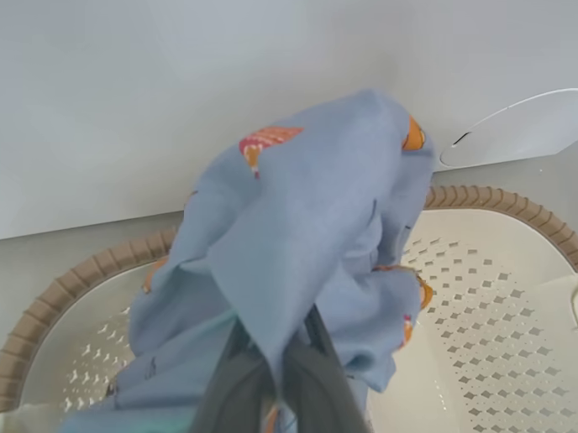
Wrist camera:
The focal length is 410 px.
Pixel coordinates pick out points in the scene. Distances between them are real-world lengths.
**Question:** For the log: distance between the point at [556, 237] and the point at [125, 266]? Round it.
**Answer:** 21cm

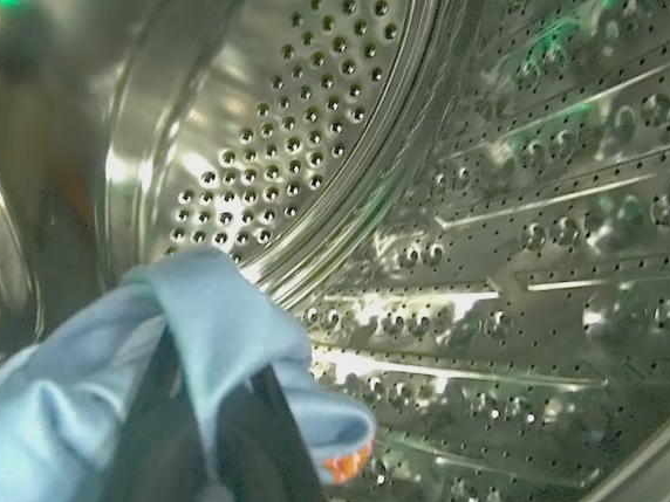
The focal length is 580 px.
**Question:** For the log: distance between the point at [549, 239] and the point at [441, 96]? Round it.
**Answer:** 12cm

